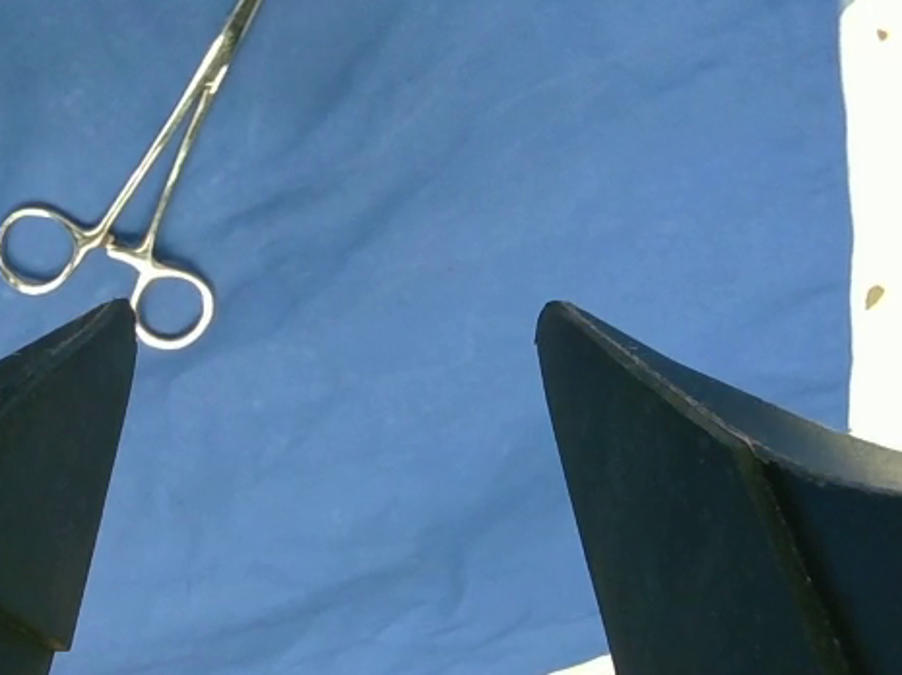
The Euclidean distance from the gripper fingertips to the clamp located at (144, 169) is 3.6in.
